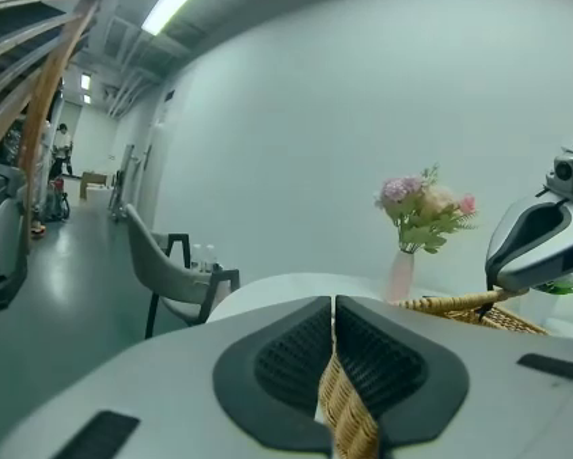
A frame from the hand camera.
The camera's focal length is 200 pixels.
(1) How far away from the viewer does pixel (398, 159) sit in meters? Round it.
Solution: about 0.63 m
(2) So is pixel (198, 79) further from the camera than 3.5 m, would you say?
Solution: nope
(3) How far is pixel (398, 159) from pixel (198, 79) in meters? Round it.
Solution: about 2.17 m
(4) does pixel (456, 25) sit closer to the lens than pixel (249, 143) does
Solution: yep
